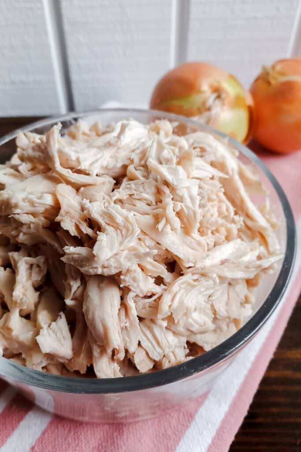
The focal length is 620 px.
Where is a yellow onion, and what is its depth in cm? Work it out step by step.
Position in the image: (206, 98)
Edge pixels: (161, 79), (251, 117)
Size in the image = √((251 - 161)² + (117 - 79)²) = 98 px
Real size ≈ 8.0 cm
Depth = focal length · real size / size in the image = 620 · 8.0 / 98 = 50.6 cm
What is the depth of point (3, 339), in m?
0.350
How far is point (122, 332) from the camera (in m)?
0.345
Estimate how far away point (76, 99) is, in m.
0.620
